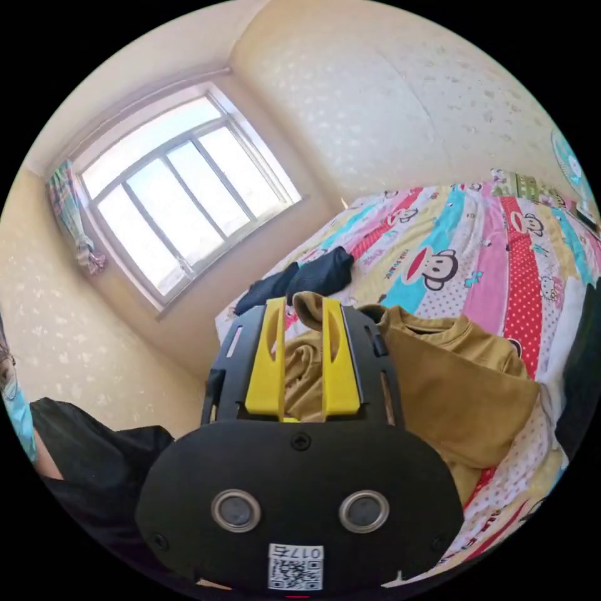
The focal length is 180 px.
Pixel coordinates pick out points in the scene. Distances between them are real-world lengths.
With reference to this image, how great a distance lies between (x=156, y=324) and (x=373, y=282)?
1.900 metres

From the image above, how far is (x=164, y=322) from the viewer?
1439 mm

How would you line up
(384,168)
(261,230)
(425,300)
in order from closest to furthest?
(425,300), (384,168), (261,230)

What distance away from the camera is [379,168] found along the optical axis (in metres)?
1.207

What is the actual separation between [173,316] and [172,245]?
720 mm

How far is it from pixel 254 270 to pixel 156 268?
1.060m

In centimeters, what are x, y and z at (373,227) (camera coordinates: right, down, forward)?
(44.3, -47.6, 95.0)

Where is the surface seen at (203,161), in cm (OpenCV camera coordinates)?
(-106.7, -159.4, 135.7)

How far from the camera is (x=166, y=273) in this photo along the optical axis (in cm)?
149.1

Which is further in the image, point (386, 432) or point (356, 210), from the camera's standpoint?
point (356, 210)

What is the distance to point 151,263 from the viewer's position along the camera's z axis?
1390 millimetres

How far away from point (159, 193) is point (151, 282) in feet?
3.092

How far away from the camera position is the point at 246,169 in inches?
63.76

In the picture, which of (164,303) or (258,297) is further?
(164,303)

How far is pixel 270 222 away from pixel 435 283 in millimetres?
1704

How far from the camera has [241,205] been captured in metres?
1.710

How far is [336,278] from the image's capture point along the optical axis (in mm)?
704

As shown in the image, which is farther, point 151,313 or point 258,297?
point 151,313

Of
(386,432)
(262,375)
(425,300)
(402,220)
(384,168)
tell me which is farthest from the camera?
(384,168)

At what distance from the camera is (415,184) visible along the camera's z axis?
3.504 ft

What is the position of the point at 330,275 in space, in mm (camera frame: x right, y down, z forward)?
(123, -128, 715)

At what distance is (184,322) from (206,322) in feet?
0.759

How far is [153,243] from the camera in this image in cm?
135.4
